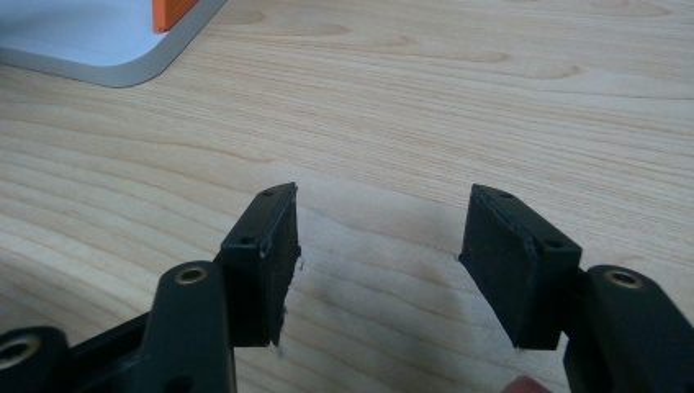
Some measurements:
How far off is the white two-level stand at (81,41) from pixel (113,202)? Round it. About 10 cm
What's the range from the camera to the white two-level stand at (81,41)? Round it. About 18 cm
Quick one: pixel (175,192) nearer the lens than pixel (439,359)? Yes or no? No
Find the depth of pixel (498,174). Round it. About 14 cm
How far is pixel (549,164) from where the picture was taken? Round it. About 14 cm
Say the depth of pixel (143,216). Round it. About 13 cm
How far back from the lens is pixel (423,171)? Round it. About 14 cm
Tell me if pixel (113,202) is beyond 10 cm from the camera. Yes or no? Yes
